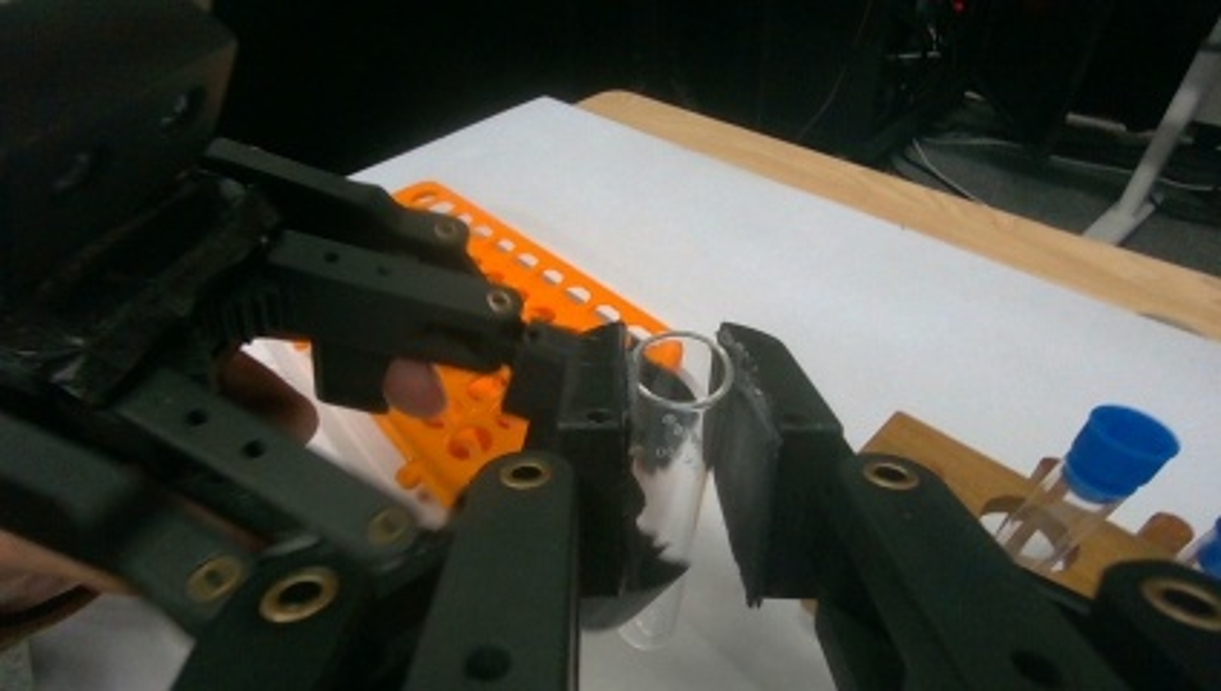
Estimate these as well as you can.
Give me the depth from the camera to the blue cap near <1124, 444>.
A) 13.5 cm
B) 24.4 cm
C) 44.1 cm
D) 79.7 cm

A)

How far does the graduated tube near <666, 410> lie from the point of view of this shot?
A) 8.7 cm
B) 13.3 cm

A)

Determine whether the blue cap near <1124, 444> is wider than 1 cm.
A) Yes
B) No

A)

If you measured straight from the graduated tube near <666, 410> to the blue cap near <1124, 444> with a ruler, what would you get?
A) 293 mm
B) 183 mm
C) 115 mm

C)

